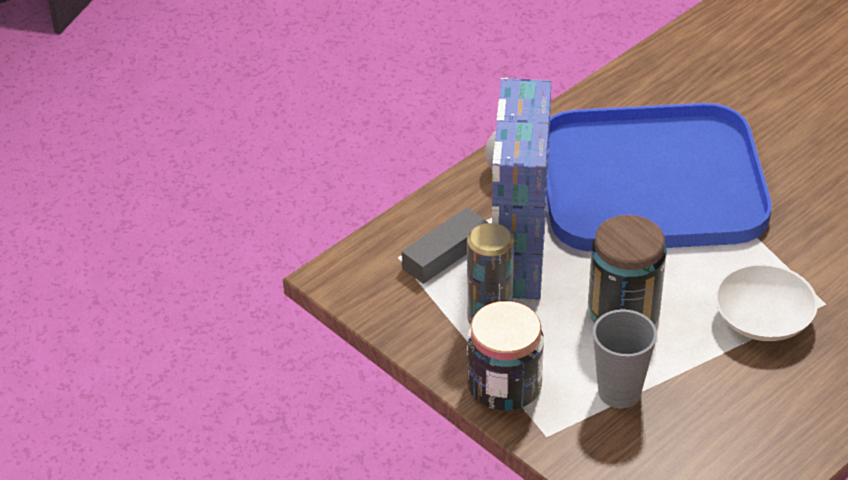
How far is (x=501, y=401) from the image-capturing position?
2.080m

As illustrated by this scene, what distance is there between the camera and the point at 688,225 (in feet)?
7.563

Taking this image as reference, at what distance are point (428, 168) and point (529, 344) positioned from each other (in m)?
1.588

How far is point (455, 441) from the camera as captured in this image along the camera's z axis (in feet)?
10.205

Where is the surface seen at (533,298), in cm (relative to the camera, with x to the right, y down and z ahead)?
(13.0, 6.9, 222.1)

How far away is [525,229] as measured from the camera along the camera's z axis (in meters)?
2.143

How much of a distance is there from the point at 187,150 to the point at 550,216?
1.480 meters

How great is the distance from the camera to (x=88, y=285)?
3.386 m

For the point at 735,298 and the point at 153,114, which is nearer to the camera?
the point at 735,298

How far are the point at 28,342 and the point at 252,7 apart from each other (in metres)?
1.020

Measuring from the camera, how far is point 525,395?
2082mm

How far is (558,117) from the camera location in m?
2.432

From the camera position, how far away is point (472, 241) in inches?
82.77

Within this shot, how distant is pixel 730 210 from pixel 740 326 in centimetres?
20.0

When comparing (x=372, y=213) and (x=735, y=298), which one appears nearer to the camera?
(x=735, y=298)

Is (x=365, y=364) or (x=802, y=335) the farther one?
(x=365, y=364)

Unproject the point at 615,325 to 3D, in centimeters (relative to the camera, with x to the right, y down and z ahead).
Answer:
(21.3, 9.5, 208.1)
